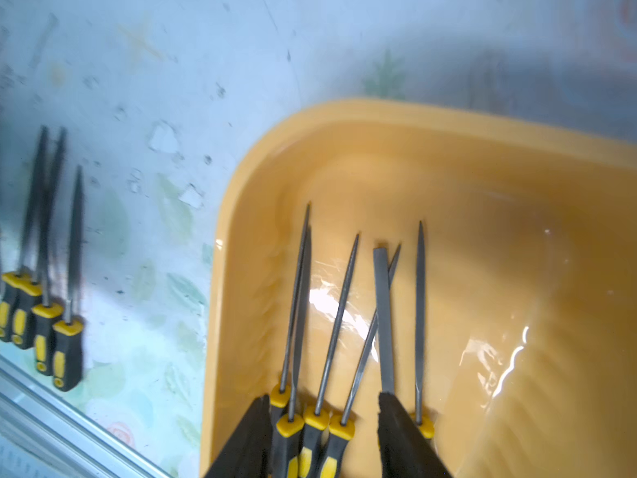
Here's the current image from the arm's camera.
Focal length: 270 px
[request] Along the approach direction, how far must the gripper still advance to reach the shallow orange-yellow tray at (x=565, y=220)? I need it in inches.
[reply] The shallow orange-yellow tray at (x=565, y=220): 2.4 inches.
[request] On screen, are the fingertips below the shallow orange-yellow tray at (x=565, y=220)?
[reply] Yes.
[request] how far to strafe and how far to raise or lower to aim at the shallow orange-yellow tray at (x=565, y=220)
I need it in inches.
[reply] Move 4.6 inches right and 1.7 inches up.
